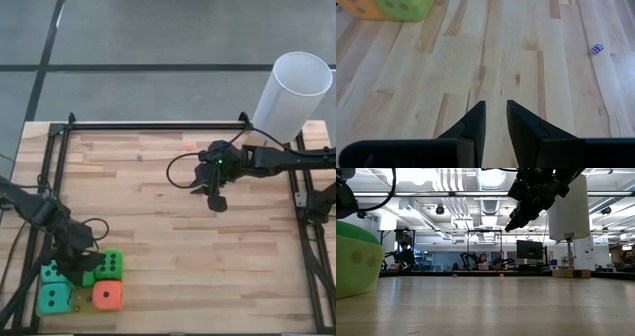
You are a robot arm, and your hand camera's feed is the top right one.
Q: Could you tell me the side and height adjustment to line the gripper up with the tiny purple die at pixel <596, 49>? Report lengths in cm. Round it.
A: right by 21 cm and up by 2 cm
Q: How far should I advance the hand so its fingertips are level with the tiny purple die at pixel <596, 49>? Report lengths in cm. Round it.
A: 20 cm
